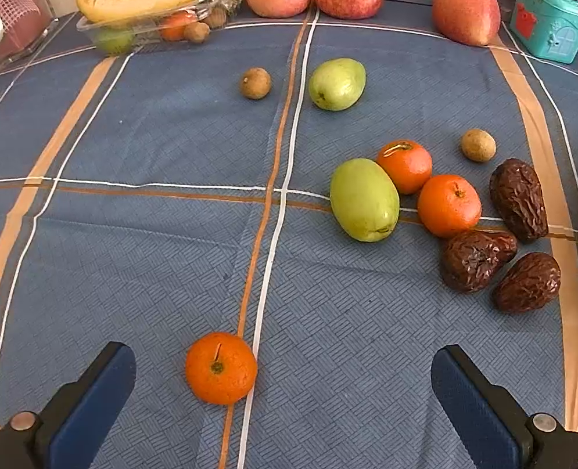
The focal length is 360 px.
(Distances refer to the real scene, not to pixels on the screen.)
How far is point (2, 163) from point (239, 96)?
267 millimetres

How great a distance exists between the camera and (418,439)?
6.14 inches

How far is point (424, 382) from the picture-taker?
0.171 metres

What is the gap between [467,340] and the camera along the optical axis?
0.586 ft

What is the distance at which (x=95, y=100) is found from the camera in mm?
309

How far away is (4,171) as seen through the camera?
0.279 meters

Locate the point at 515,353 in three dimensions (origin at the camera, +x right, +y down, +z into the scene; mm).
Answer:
(133, 69, 171)

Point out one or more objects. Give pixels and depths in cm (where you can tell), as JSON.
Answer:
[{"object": "teal box", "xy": [550, 27], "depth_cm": 25.9}, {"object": "clear tray", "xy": [143, 33]}, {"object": "lone orange mandarin", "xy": [221, 369], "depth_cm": 16.0}, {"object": "green fruit", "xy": [363, 198], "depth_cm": 19.3}, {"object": "small brown longan", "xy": [477, 145], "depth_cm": 22.2}]

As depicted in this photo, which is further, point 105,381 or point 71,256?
point 71,256

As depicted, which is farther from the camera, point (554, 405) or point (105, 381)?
point (554, 405)

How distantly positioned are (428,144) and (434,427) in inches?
7.48

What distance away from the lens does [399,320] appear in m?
0.188

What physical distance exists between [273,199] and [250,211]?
0.056 feet

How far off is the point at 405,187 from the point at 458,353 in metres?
0.135

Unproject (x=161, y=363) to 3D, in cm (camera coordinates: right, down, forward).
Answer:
(-7.3, 7.4, 18.6)

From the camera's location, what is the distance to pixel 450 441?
0.501 ft

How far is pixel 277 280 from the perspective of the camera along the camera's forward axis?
0.206 metres

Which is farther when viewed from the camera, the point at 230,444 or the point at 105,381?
the point at 230,444
